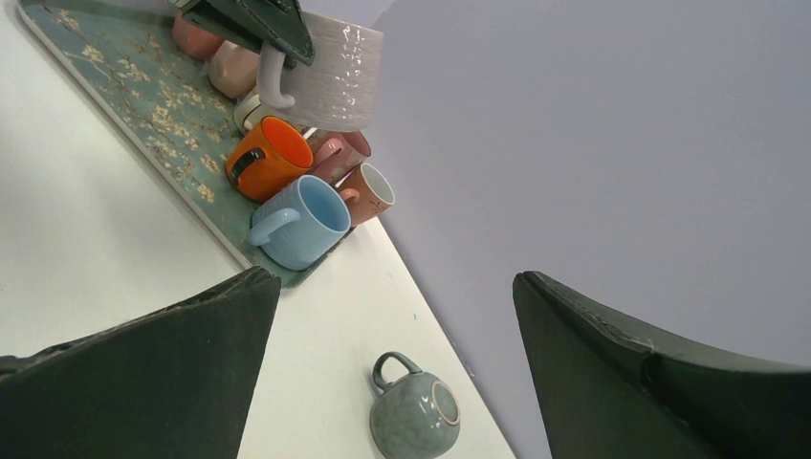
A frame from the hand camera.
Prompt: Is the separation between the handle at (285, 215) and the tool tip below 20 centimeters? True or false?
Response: false

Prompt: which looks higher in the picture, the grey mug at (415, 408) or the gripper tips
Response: the gripper tips

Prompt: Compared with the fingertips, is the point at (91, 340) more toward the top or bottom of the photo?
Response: bottom

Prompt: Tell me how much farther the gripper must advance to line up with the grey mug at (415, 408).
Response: 5.6 centimeters

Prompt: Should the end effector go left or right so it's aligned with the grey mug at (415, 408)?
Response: right

